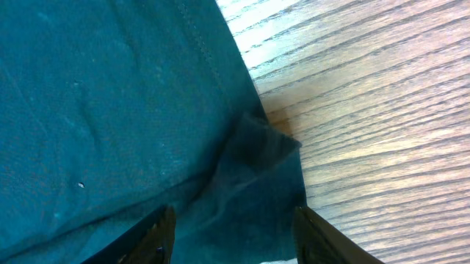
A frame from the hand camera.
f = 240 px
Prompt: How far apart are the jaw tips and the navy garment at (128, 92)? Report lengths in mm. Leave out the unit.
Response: 107

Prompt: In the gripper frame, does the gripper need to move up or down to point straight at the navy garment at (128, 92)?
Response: up

